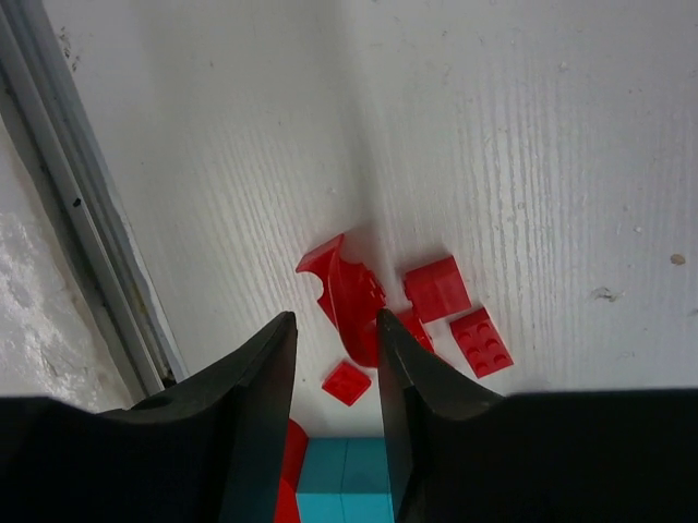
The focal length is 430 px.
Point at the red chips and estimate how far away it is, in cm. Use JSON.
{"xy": [435, 289], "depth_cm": 15.7}
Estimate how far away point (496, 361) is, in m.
0.169
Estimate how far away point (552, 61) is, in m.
0.138
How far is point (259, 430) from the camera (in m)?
0.087
